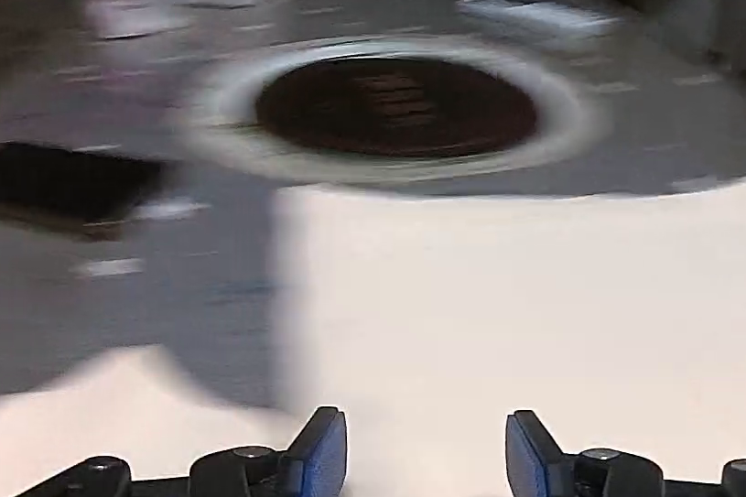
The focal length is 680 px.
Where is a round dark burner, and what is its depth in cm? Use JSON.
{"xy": [421, 109], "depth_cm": 50.4}
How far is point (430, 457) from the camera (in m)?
0.218
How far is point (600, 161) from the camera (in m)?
0.433
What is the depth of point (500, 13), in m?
0.736
